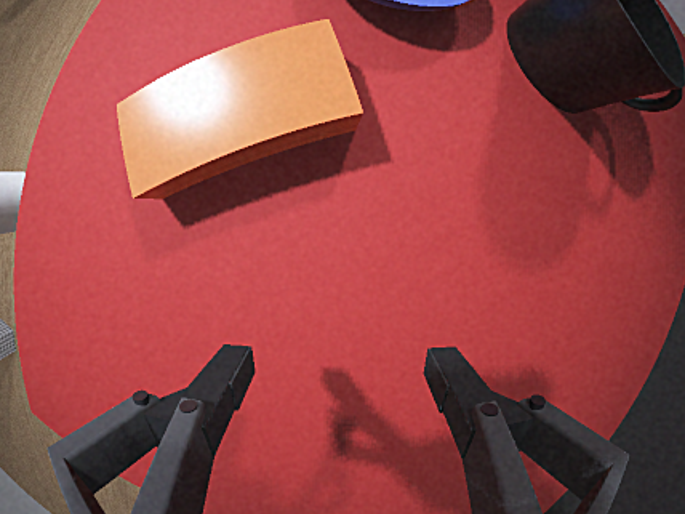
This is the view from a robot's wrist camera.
[request] What is the distance between the camera and the block at pixel 237,109? Tell me briefly.
[reply] 11 cm, roughly.
[request] How far is the spot at 480,325 from where the picture was taken? Tell me briefly.
[reply] 16 cm or so.
[request] the depth at the spot at 394,485? Tell me briefly.
[reply] Roughly 18 cm.
[request] Which has the larger distance to the camera, the spot at 301,191 or the spot at 300,60? Answer in a sentence.
[reply] The spot at 301,191 is deeper.
[request] what is distance of the spot at 487,271 to the camera
Tell me briefly.
[reply] Estimated at 15 cm.
[request] What distance is the spot at 180,130 from the camera at? Tell me briefly.
[reply] Roughly 10 cm from the viewpoint.
